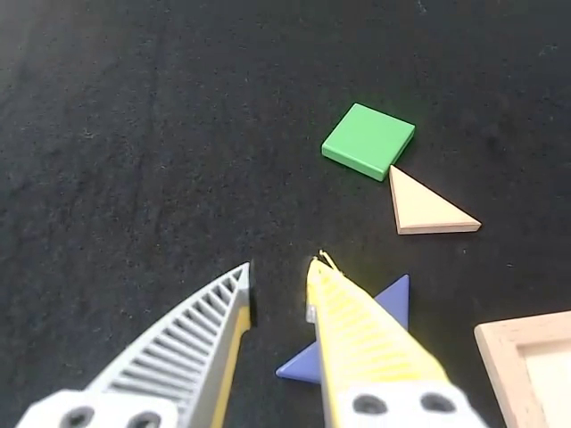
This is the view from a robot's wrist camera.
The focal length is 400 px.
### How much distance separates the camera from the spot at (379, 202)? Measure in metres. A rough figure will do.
That's 0.20 metres.

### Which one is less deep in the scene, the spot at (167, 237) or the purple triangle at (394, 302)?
I'd say the purple triangle at (394, 302).

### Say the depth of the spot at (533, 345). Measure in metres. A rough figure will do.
Around 0.15 metres.

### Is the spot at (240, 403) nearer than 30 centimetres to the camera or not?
yes

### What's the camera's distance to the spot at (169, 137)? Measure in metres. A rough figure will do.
0.23 metres from the camera.

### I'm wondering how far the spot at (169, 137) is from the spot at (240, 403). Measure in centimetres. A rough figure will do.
roughly 15 centimetres

